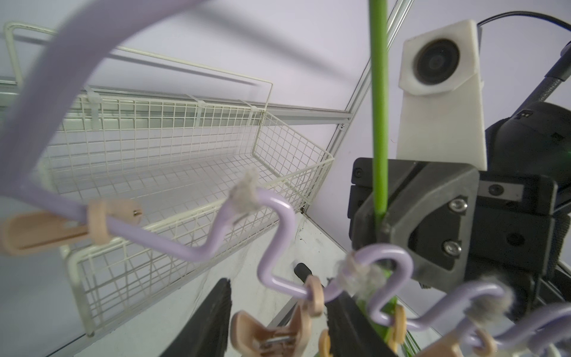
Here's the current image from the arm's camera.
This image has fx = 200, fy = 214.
From fingertips to the peach clip at (268, 337), what's the distance (m)? Reply in plain English.
=> The fingertips are 0.019 m from the peach clip at (268, 337).
